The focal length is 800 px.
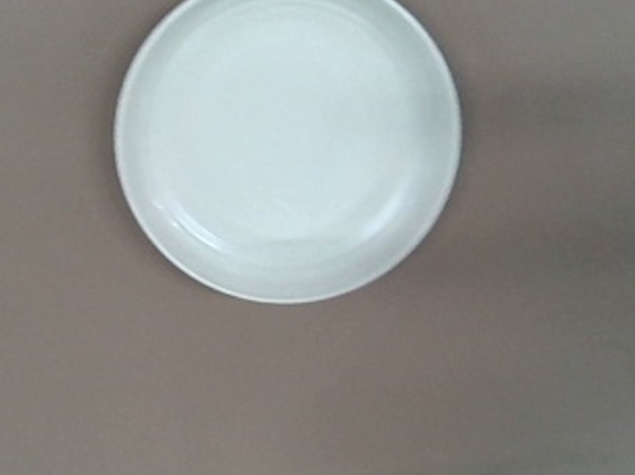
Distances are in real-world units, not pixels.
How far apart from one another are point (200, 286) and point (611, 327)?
27.8 cm

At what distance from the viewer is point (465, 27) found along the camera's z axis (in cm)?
46.9

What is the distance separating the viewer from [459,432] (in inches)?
22.40

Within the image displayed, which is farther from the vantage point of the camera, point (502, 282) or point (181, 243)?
point (502, 282)

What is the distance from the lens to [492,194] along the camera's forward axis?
0.507m

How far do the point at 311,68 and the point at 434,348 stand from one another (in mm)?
207

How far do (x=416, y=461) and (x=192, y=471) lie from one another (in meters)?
0.161

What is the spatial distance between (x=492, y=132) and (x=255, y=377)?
0.726 feet

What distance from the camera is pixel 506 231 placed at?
51.8cm

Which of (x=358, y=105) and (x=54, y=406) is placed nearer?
(x=358, y=105)

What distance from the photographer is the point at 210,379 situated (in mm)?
535

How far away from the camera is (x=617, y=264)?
53.3 centimetres

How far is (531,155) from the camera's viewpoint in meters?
0.501

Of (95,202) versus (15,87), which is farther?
(95,202)

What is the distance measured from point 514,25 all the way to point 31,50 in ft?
0.918

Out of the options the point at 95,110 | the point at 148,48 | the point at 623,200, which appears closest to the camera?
the point at 148,48

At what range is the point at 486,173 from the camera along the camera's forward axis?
0.502 meters

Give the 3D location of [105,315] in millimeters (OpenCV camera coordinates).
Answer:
(-139, 51, 511)

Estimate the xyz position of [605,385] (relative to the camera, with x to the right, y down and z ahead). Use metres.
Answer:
(0.199, 0.103, 0.566)

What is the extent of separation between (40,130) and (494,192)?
11.05 inches

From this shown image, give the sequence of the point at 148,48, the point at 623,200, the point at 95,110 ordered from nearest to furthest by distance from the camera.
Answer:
the point at 148,48 → the point at 95,110 → the point at 623,200

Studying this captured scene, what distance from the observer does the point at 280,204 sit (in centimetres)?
49.1

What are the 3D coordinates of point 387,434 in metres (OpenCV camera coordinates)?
(0.048, 0.139, 0.564)
